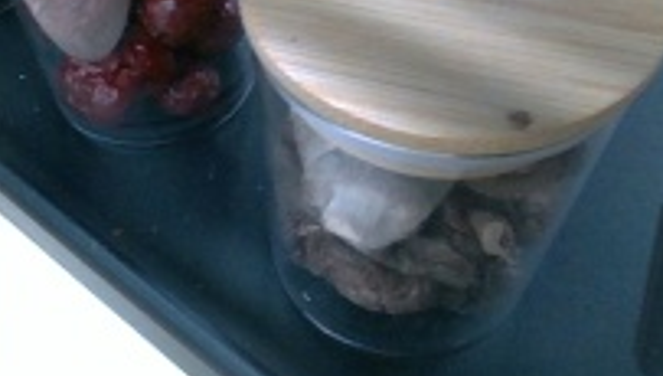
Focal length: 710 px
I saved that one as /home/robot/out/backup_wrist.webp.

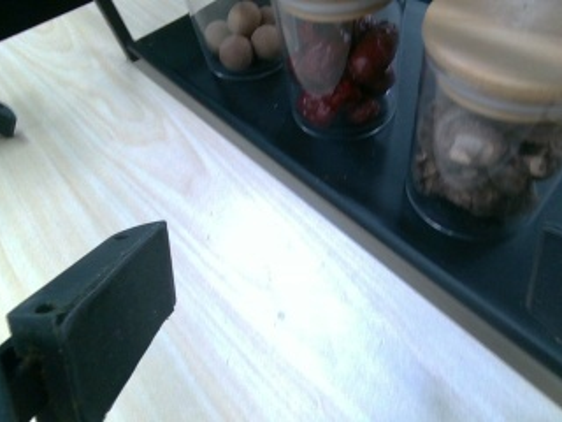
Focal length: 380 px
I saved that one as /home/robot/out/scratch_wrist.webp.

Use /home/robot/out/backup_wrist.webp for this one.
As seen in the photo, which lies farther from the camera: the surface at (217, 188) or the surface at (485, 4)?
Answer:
the surface at (217, 188)
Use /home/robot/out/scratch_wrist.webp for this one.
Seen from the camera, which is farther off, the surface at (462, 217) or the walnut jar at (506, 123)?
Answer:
the surface at (462, 217)
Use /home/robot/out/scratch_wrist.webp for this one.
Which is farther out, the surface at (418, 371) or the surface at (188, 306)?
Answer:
the surface at (188, 306)
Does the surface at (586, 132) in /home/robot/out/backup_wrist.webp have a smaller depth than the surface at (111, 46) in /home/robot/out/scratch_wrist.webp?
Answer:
yes
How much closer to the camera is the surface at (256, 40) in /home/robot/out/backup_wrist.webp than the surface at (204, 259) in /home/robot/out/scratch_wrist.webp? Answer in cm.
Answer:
9.2 centimetres
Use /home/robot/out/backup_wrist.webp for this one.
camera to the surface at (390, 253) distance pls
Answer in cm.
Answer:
12.3 centimetres
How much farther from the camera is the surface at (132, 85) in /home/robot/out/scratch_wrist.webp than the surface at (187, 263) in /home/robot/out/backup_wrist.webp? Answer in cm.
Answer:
12.0 centimetres
